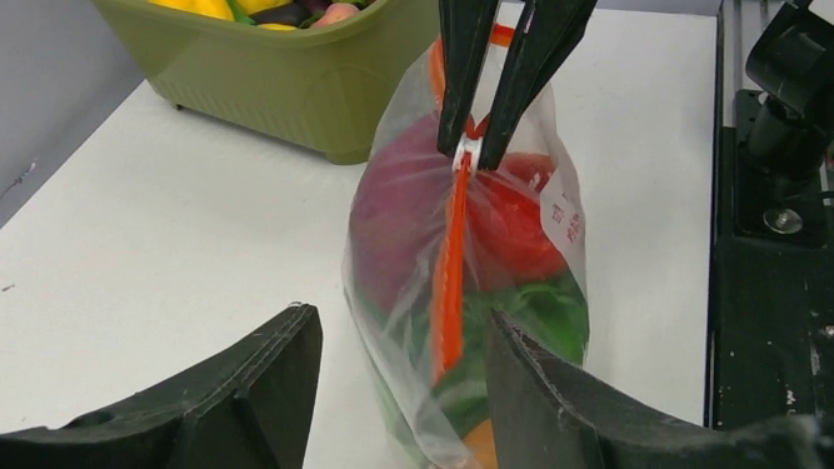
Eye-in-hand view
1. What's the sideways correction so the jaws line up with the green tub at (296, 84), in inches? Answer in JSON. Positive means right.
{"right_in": -4.2}
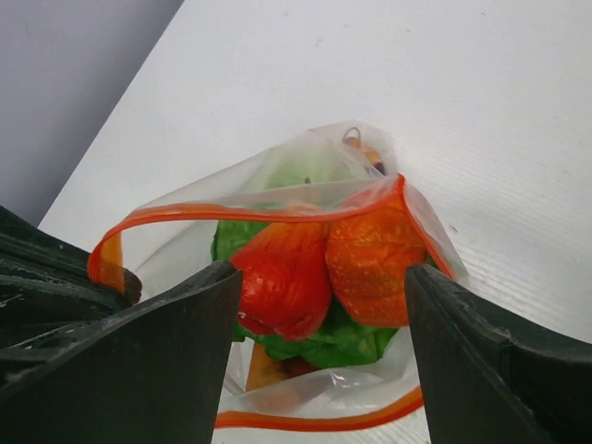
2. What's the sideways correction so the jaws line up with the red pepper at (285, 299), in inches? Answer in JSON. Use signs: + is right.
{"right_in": -0.7}
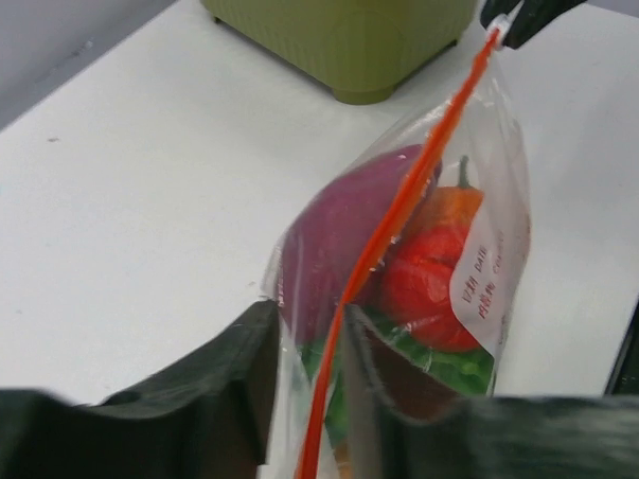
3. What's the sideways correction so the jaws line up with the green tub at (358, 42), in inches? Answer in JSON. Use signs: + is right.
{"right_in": 1.4}
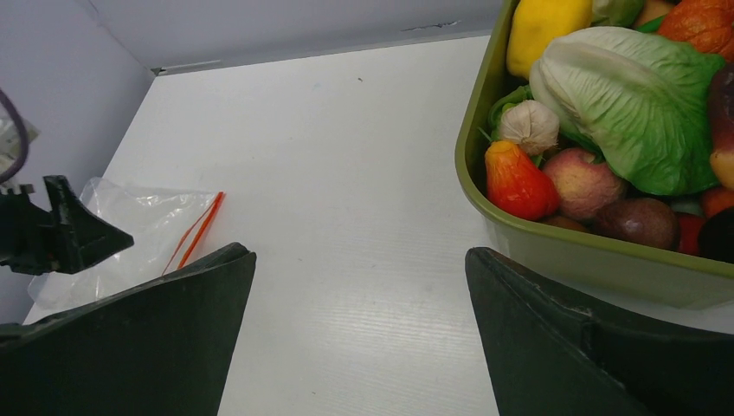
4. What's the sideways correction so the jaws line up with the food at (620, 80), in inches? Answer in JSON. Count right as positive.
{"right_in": 8.0}
